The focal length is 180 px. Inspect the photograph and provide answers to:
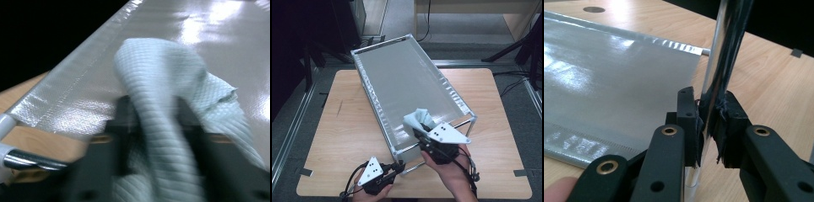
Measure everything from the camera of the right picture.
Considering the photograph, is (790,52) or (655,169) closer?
(655,169)

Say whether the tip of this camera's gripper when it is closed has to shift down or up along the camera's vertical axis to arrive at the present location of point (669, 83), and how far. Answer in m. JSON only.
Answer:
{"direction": "up", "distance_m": 0.031}

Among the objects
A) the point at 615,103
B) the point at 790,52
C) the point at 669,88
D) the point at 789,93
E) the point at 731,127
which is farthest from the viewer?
the point at 790,52

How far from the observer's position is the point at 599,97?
0.213 m

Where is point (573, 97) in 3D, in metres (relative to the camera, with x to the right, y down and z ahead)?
(-0.118, -0.004, 0.208)

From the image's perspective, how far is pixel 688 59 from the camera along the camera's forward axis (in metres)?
0.312

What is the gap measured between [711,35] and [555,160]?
0.374m

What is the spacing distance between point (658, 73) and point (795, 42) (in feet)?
3.255

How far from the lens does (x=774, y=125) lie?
214 mm

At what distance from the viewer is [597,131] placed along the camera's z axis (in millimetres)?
177

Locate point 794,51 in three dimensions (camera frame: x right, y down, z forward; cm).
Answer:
(26.7, -11.4, 41.1)

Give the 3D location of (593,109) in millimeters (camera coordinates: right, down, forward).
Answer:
(-91, 9, 197)

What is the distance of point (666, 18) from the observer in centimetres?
46.2

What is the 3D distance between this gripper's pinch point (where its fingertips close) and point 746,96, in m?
0.162

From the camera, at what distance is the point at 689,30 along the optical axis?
0.421 metres

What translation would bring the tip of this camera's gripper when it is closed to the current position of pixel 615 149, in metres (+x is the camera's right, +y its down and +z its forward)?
(-0.071, 0.037, 0.052)

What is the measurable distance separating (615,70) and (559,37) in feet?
0.458

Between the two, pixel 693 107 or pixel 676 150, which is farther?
pixel 693 107

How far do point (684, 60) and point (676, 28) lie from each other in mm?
146

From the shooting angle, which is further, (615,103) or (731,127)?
(615,103)

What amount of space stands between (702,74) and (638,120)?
0.437 feet

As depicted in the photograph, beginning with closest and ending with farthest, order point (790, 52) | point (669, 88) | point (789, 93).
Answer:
point (669, 88) → point (789, 93) → point (790, 52)

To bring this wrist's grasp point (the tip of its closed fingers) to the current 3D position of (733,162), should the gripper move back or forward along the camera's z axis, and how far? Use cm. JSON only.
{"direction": "back", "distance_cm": 2.7}

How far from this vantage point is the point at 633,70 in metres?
0.264

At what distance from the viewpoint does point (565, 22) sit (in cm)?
36.4

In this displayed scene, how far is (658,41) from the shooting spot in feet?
1.138

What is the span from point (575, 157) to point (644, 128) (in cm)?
6.3
